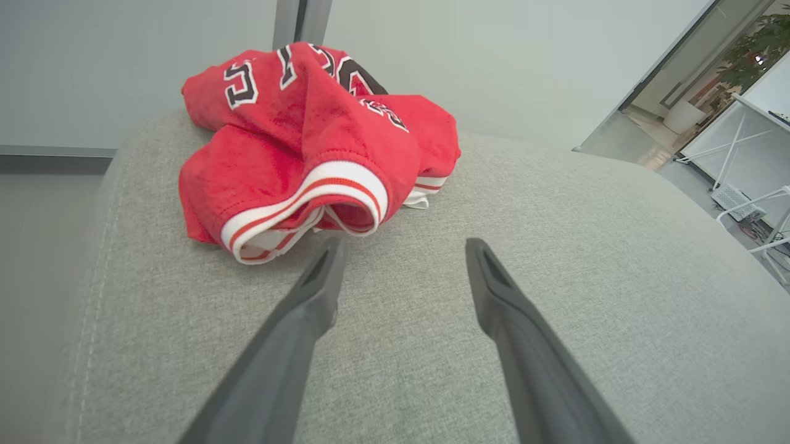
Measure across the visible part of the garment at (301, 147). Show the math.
Real span ≈ 20.6 cm
Edge pixels: (181, 172), (452, 117)
Apparent span = √((452 − 181)² + (172 − 117)²) = 277 px
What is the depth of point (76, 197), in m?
0.518
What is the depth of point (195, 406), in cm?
13.5
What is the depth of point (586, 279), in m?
0.282
